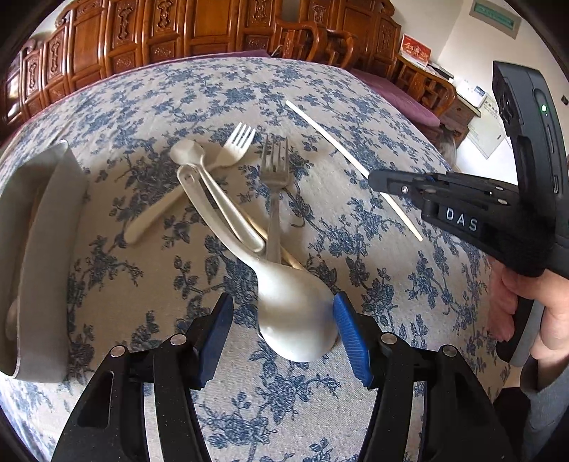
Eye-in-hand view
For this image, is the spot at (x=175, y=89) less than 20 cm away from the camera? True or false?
false
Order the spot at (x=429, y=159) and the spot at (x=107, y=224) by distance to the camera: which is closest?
the spot at (x=107, y=224)
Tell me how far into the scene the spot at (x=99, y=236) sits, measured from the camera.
13.2 cm
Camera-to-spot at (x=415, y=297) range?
15.8 cm
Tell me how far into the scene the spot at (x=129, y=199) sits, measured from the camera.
15.5 cm
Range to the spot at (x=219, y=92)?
27.2 cm
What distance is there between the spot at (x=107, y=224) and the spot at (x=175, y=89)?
27.6 cm
